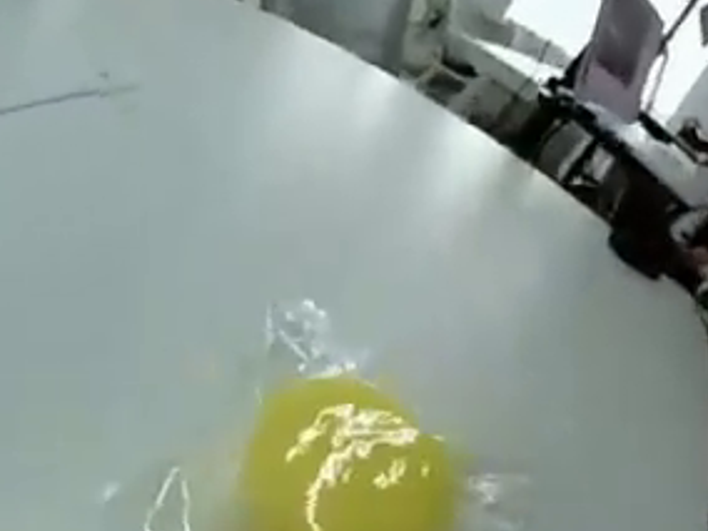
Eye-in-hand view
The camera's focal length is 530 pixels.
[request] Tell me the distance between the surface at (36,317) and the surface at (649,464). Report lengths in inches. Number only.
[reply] 14.5
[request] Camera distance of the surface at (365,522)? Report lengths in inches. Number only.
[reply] 6.0
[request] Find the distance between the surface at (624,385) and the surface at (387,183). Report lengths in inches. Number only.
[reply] 10.1
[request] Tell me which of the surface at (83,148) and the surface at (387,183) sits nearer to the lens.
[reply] surface at (83,148)
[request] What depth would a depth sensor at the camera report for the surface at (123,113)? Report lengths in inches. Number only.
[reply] 15.0
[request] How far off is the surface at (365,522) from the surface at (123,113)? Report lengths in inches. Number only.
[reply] 14.1
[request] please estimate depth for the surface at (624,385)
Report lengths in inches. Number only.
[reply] 14.0
